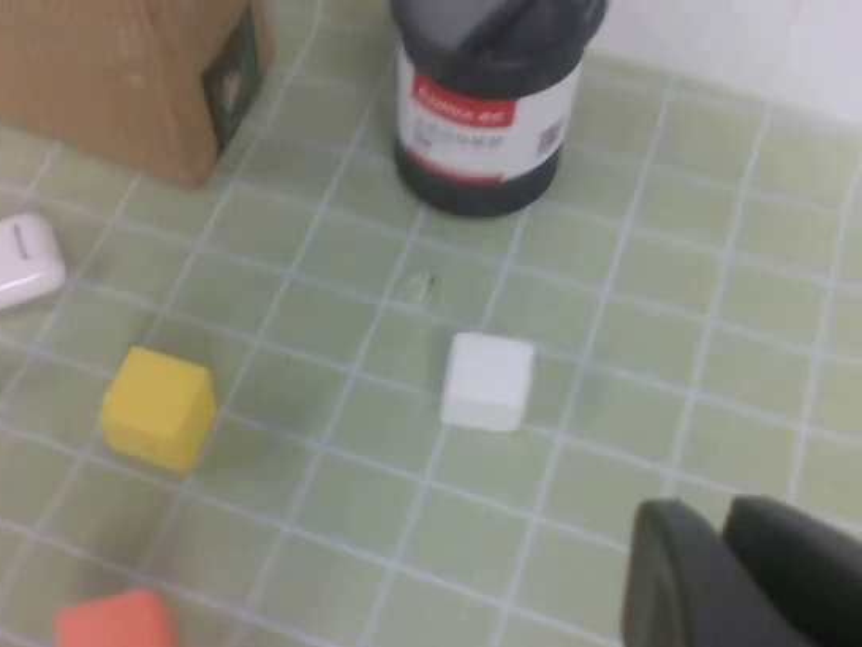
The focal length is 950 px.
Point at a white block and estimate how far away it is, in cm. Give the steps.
Location: (487, 386)
Edge pixels: (480, 429), (495, 337)
Size in the image = sqrt((495 - 480)^2 + (429 - 337)^2) = 93 px
Actual size: about 4.2 cm
Distance from the camera = focal length * actual size / size in the image = 950 * 4.2 / 93 = 42.9 cm
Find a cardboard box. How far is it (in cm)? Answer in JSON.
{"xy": [143, 83], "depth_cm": 42.3}
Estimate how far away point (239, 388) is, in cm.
44.1
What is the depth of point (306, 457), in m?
0.42
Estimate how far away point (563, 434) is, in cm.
43.0
